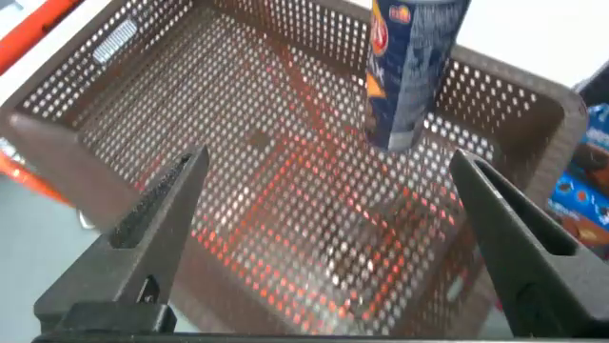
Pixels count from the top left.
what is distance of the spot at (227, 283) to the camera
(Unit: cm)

31.6

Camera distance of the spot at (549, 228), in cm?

8.6

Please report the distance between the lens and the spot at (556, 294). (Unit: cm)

7.2

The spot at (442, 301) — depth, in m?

0.266

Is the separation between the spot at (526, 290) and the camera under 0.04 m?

no

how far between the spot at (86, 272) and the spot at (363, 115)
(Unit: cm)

34.7

